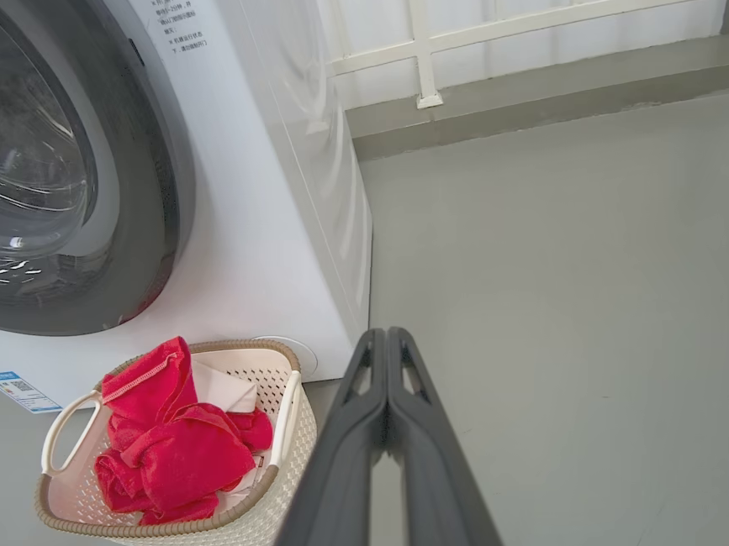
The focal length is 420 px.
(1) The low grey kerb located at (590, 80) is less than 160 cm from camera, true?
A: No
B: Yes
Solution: B
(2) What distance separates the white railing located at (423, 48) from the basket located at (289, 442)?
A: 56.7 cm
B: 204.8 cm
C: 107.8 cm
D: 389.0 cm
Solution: C
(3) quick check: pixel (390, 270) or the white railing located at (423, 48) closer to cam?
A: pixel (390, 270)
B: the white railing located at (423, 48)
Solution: A
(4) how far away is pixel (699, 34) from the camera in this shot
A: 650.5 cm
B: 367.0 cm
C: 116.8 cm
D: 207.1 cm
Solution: C
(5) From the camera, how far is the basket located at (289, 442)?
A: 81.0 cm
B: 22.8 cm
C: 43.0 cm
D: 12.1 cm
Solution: C
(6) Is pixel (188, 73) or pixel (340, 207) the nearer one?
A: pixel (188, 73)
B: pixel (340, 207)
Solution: A
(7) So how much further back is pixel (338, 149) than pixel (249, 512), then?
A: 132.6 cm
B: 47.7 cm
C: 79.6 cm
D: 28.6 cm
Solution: D
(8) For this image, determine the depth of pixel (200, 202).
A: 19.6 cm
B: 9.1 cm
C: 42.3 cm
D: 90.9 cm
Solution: C
